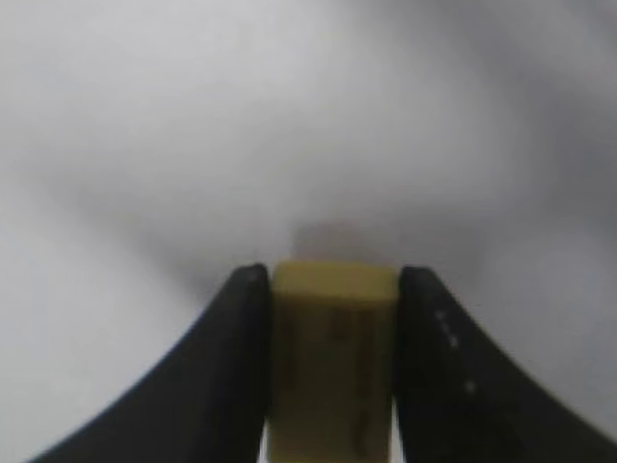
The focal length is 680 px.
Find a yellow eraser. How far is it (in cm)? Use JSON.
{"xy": [334, 306], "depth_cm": 10.8}
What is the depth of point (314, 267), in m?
0.115
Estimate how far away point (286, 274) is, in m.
0.112
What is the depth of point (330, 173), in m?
0.132
